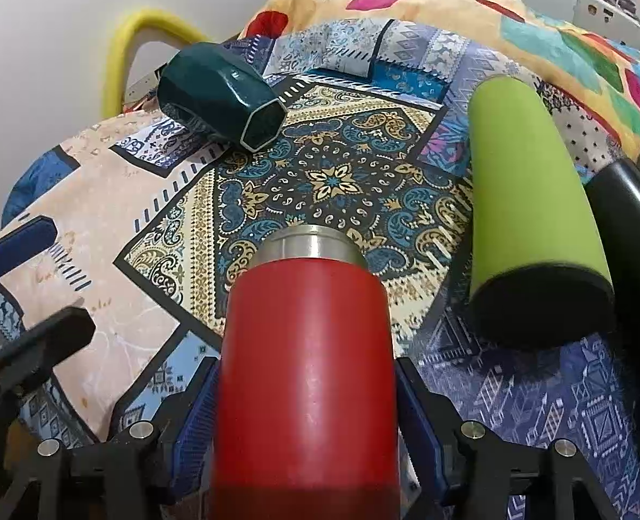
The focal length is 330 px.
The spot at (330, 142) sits 23.1 centimeters from the camera.
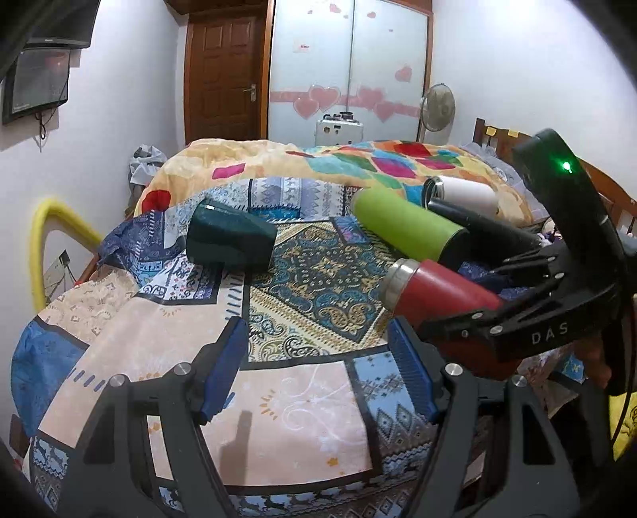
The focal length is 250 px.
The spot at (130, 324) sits 16.7 centimeters from the camera.
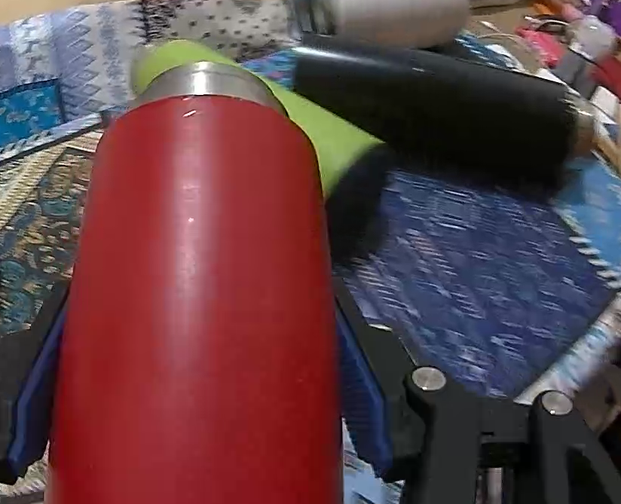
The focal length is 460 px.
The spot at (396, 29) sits 31.3 centimeters from the camera.
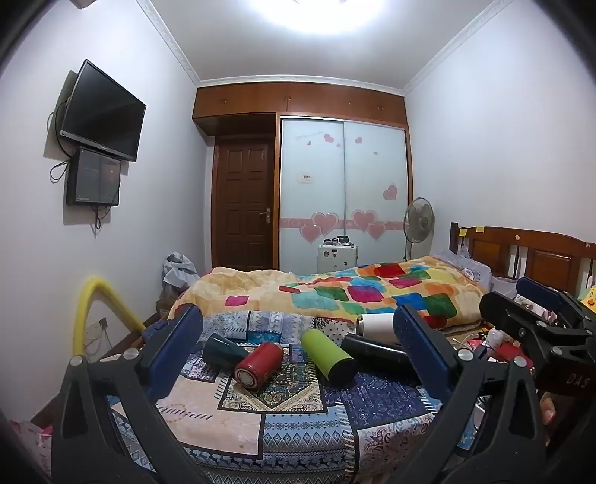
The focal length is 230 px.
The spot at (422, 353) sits 7.8 centimeters from the camera.
